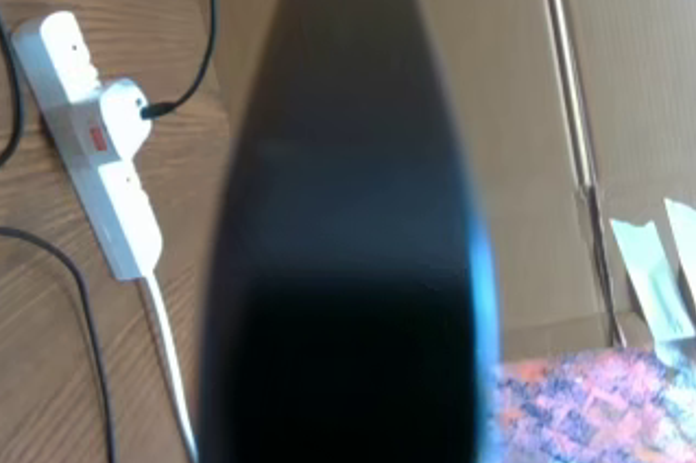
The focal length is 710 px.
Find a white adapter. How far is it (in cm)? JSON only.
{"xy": [97, 125], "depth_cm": 48.1}
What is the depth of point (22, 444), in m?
0.40
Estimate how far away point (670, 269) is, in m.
0.90
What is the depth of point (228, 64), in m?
0.94
